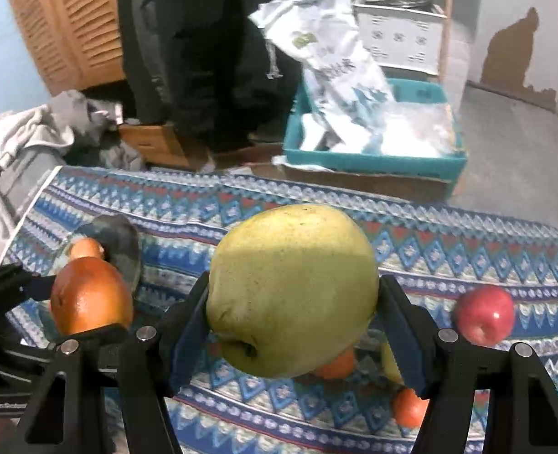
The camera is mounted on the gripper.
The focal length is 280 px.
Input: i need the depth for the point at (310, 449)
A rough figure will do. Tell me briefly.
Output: The point at (310, 449) appears at a camera distance of 23 cm.
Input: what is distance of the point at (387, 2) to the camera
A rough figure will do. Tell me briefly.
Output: The camera sees the point at (387, 2) at a depth of 52 cm.
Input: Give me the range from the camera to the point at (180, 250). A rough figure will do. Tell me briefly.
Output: The distance from the camera to the point at (180, 250) is 38 cm.
